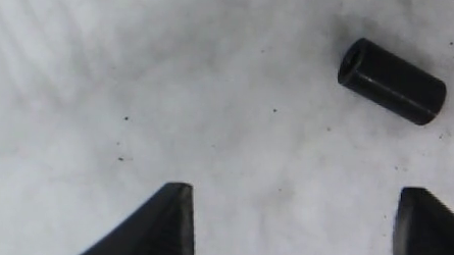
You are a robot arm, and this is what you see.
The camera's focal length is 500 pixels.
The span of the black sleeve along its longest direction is 0.036 m.
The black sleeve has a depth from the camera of 0.160 m.
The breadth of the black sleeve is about 0.017 m.
